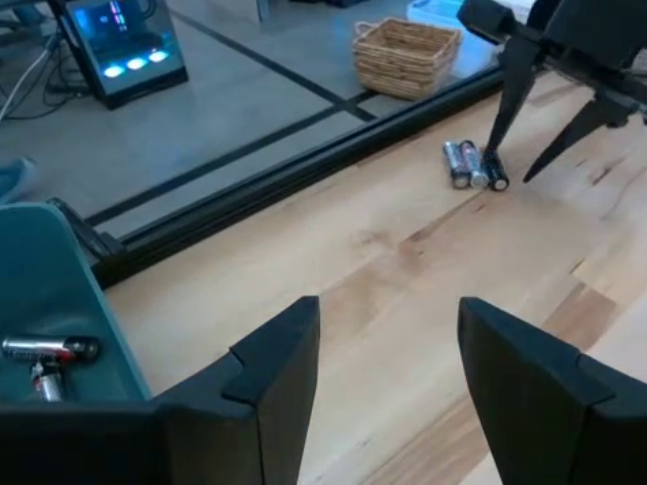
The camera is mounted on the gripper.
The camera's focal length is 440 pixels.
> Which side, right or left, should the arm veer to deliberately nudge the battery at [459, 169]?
right
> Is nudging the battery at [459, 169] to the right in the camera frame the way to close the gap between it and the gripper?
no
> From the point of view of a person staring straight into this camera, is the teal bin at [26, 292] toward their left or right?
right
